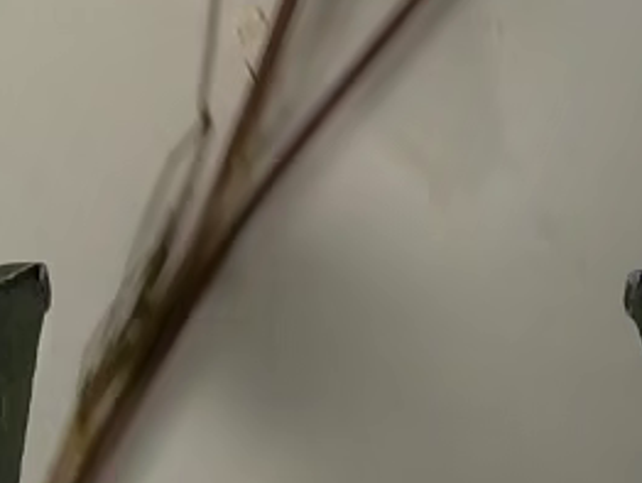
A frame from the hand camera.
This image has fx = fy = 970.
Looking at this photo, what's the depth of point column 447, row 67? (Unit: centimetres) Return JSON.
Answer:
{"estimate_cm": 14.3}
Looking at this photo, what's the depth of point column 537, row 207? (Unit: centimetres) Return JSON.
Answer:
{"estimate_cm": 14.1}
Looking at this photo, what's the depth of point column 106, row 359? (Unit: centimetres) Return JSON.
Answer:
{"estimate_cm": 13.7}
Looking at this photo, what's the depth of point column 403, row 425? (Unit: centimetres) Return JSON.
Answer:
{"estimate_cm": 13.5}
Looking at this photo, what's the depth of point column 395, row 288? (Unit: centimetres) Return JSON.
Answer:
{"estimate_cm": 13.8}
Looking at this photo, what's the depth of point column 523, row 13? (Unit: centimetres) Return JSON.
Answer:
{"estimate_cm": 14.4}
